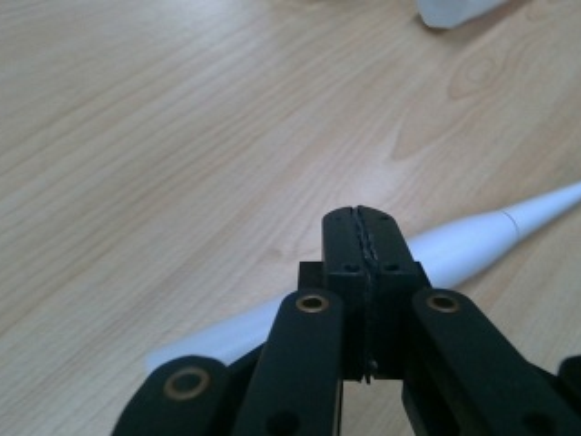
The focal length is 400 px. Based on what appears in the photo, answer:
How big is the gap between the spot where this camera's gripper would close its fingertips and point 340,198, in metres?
0.073

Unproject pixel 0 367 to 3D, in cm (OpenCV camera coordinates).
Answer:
(-10.5, 5.4, 14.9)

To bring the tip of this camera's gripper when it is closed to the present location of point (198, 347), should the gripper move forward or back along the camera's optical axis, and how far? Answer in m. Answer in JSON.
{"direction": "forward", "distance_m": 0.019}

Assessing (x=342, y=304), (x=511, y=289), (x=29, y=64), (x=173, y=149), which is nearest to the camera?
(x=342, y=304)

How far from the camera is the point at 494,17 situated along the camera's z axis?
24.6 centimetres

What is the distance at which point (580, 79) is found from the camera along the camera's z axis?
22.3 cm

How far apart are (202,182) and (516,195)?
0.495 feet

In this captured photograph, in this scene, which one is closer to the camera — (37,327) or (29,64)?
(37,327)

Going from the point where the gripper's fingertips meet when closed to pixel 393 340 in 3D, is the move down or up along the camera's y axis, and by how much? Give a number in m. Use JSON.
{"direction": "down", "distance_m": 0.017}

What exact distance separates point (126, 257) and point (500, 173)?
17.9cm

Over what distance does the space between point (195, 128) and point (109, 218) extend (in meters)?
0.060

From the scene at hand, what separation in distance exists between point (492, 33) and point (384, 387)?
223mm

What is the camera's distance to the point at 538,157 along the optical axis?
0.196 metres

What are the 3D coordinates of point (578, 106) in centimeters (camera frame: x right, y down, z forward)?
(16.4, -6.4, 21.3)

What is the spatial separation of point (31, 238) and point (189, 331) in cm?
8.0

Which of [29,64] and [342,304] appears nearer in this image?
[342,304]

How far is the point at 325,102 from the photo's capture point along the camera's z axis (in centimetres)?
21.0

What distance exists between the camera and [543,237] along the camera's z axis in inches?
6.89

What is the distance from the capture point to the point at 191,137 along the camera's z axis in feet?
0.646

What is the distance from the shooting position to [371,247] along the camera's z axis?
87 millimetres

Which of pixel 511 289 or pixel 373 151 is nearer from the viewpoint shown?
pixel 511 289

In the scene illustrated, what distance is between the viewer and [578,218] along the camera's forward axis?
180mm

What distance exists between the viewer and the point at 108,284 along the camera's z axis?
16.3 cm

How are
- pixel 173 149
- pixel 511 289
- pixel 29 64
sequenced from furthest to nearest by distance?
pixel 29 64 → pixel 173 149 → pixel 511 289

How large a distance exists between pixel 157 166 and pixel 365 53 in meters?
0.134

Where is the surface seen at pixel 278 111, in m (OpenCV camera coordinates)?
(-0.006, -0.055, 0.206)

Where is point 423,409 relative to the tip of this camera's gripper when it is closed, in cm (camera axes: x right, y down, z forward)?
(0.7, 2.6, -4.5)
